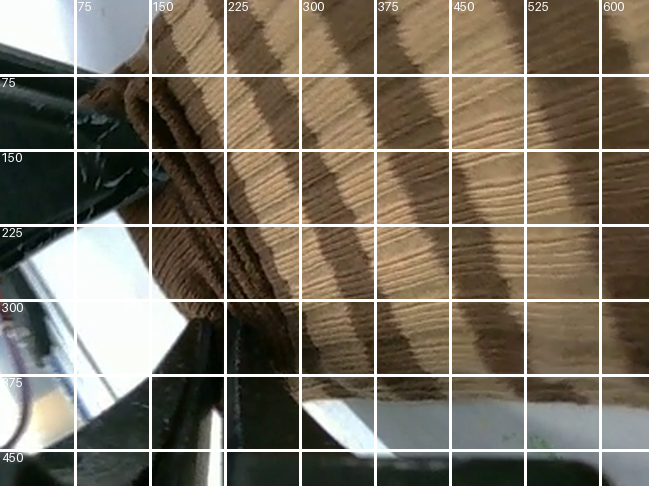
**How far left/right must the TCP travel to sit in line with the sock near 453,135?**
right by 0.029 m

